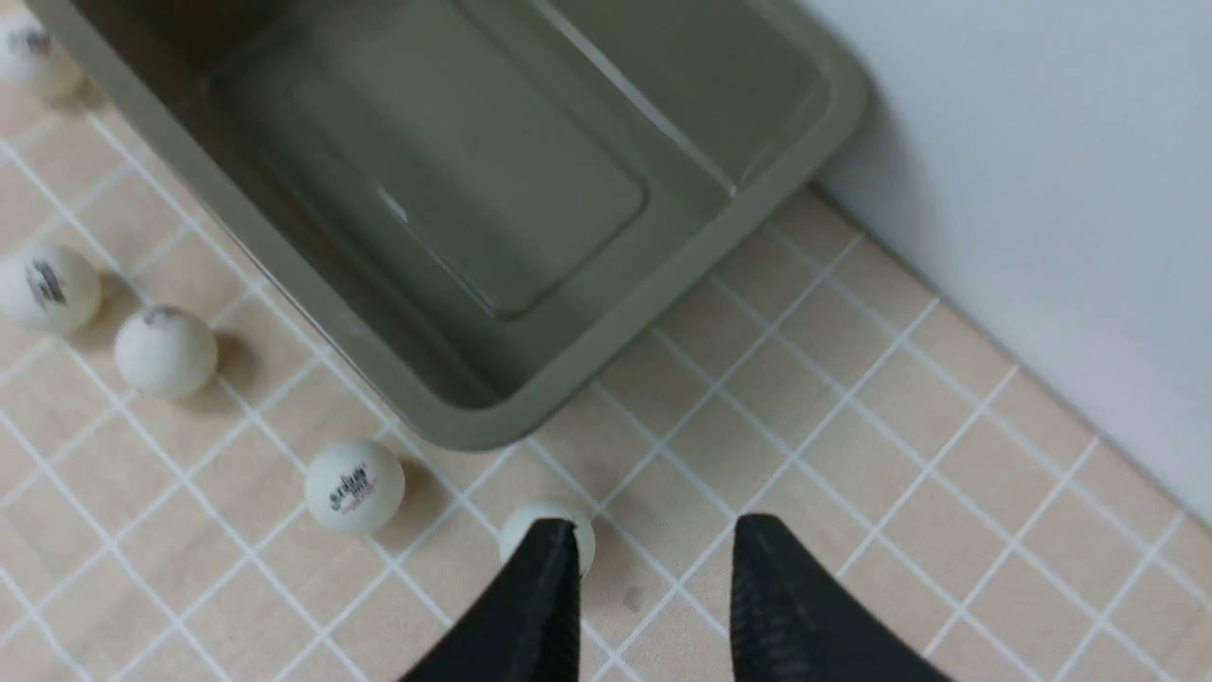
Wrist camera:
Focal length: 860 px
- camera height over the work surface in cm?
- 38.2 cm
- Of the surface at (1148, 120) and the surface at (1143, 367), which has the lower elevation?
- The surface at (1143, 367)
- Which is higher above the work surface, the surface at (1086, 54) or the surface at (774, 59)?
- The surface at (1086, 54)
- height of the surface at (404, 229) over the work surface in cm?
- 0.0 cm
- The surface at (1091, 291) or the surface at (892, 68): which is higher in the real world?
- The surface at (892, 68)
